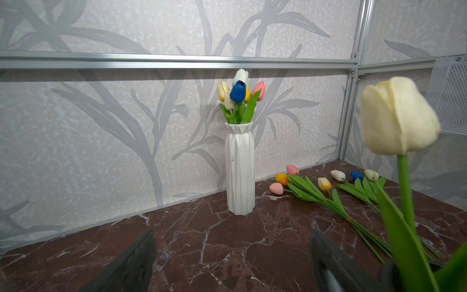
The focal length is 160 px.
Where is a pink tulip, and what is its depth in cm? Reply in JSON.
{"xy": [260, 86], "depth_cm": 40.3}
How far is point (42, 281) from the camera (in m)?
0.320
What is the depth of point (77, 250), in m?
0.377
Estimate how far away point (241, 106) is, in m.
0.392
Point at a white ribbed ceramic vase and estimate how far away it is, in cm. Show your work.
Position in the image: (239, 141)
Opposite edges: (239, 124), (240, 215)
Size in the image = √((240 − 239)² + (215 − 124)²) = 91 px
Real size ≈ 23.8 cm
Depth = focal length × real size / size in the image = 160 × 23.8 / 91 = 41.8 cm
